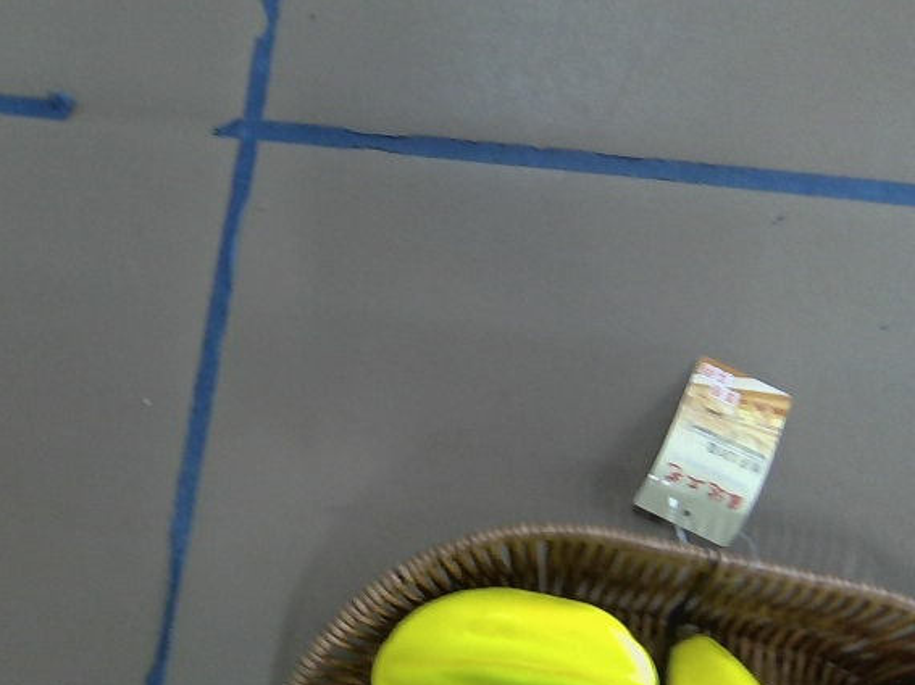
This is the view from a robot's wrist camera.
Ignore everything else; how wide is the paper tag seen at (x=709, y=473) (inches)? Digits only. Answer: 1.7
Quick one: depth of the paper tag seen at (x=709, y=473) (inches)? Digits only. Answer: 12.3
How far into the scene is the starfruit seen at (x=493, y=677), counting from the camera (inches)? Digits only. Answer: 10.0
